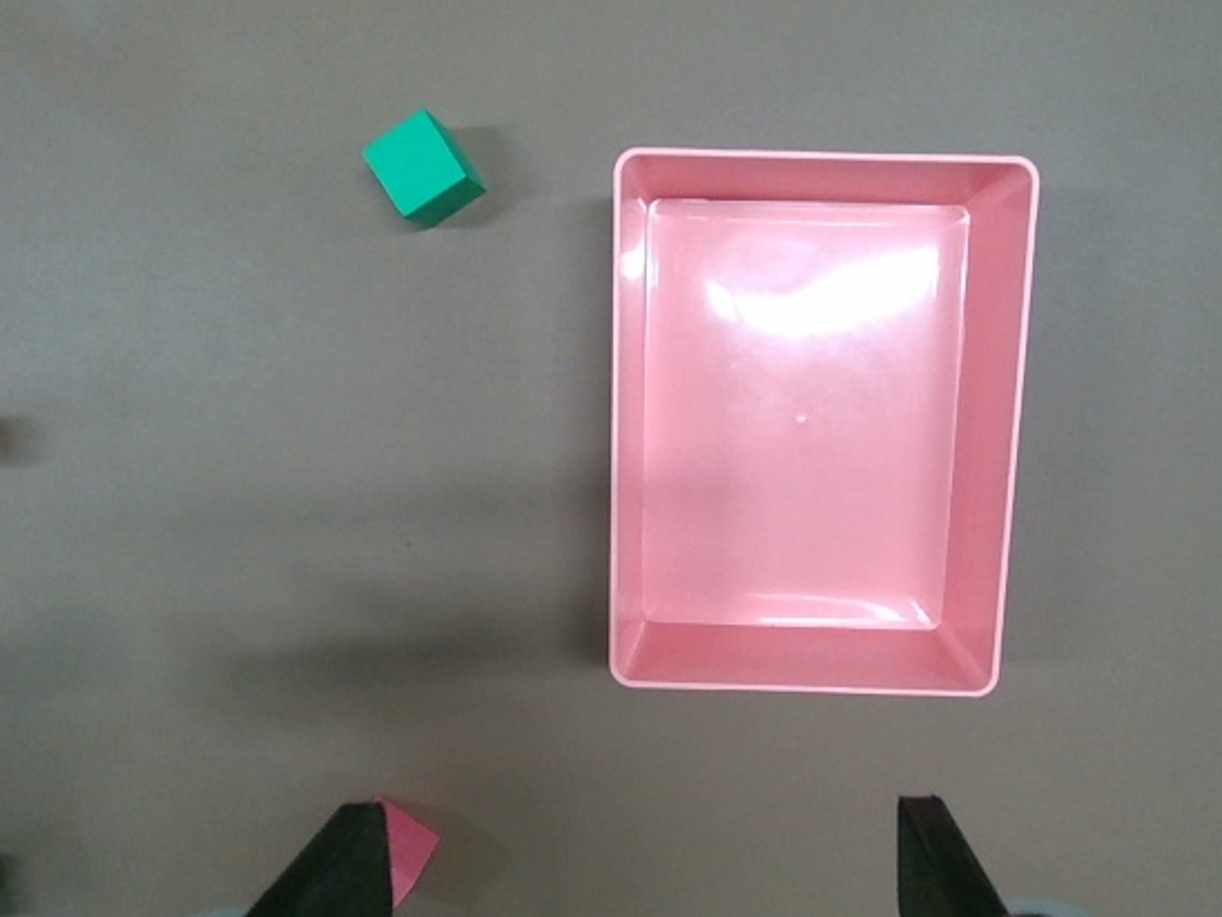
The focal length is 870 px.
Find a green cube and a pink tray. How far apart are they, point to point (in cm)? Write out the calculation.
Green cube: at (415, 159), depth ~ 54.0 cm
Pink tray: at (821, 309), depth ~ 59.4 cm
Gap across the image ~ 27.5 cm
Depth gap = 59.4 - 54.0 = 5.4 cm
Total distance = sqrt(gap across the image**2 + depth gap**2) = sqrt(27.5**2 + 5.4**2) = 28.0 cm
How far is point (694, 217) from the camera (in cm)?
58.5
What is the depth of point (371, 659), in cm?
65.0
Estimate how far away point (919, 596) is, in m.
0.628
